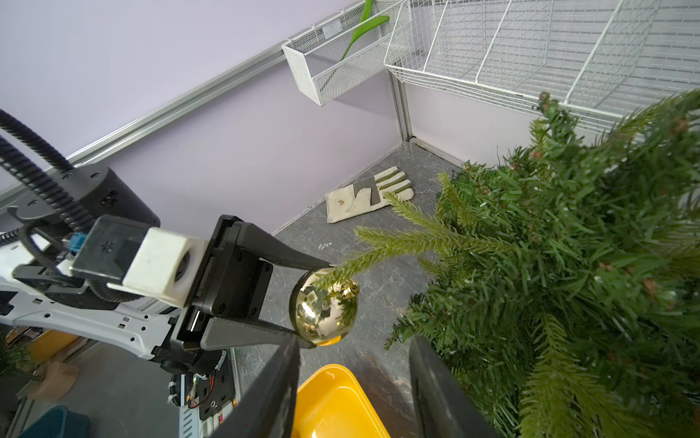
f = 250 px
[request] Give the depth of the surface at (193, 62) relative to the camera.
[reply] about 52.1 centimetres
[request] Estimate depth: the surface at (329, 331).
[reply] about 17.5 centimetres
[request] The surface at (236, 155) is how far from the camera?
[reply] about 63.3 centimetres
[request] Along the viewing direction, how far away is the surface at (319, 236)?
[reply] about 69.5 centimetres
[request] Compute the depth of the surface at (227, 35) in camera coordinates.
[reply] about 53.1 centimetres
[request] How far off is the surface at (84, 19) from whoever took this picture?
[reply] about 43.0 centimetres
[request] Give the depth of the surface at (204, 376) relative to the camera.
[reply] about 52.4 centimetres
